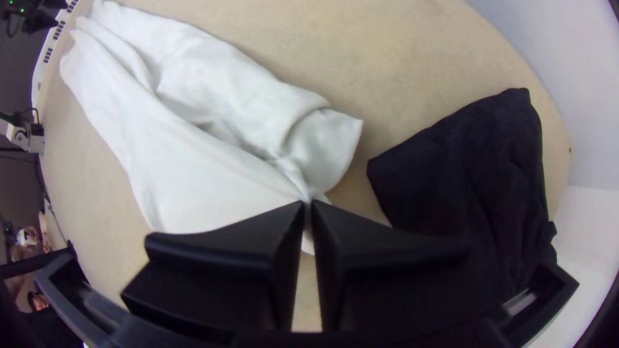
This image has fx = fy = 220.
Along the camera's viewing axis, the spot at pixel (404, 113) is 169 millimetres out.
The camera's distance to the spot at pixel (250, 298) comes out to 31 millimetres.
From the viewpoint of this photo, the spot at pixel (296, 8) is 180 millimetres away.
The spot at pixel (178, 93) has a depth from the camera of 164 millimetres.
